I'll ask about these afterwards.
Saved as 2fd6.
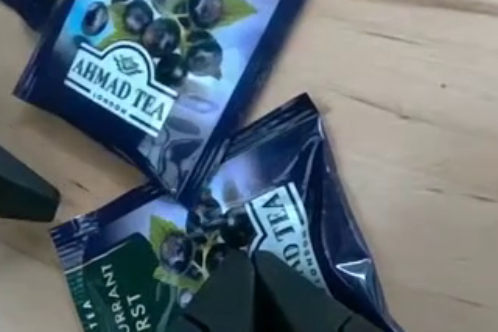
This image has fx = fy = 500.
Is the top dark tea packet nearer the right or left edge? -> Left.
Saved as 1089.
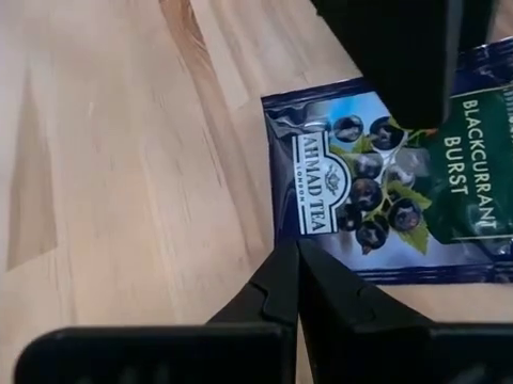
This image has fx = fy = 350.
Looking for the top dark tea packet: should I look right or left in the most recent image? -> Right.
